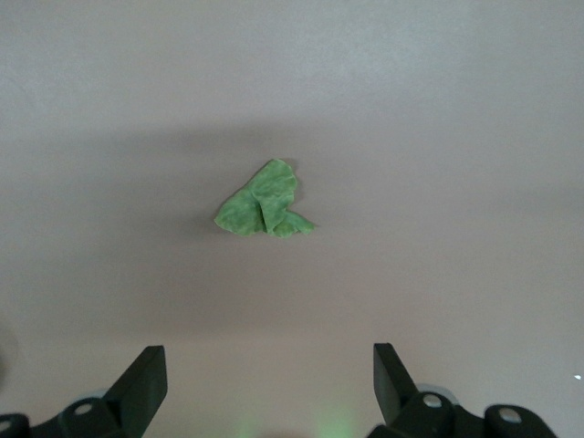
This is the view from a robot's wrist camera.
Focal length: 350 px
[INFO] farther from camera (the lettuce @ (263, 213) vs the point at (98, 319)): point at (98, 319)
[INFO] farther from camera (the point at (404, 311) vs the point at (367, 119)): point at (404, 311)
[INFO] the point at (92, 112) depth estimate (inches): 17
